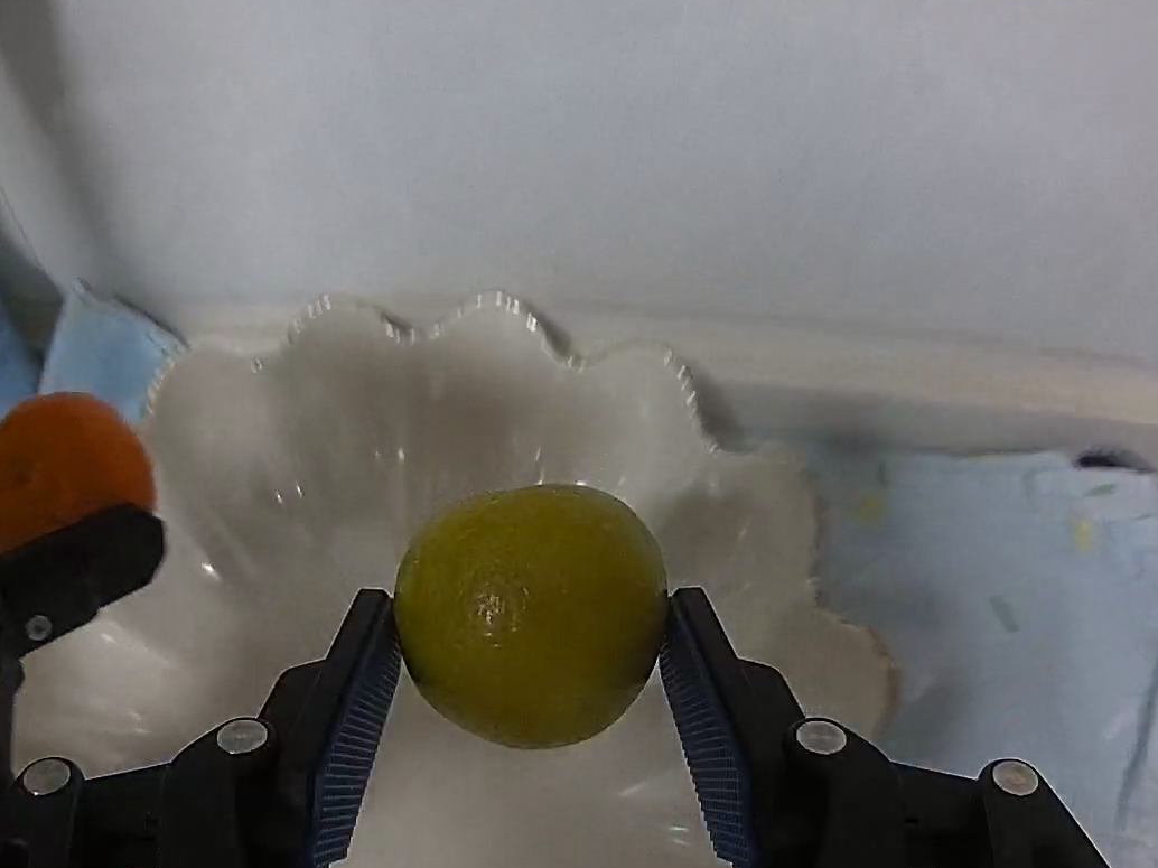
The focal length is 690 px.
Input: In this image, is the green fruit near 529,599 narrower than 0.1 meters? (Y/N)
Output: Y.
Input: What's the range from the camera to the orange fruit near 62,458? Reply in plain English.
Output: The orange fruit near 62,458 is at a depth of 11.9 centimeters.
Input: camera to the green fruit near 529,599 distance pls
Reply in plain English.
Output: The green fruit near 529,599 sits 10.1 centimeters from the camera.
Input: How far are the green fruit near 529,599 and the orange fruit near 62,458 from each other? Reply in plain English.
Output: Going straight from the green fruit near 529,599 to the orange fruit near 62,458 covers 10.0 centimeters.
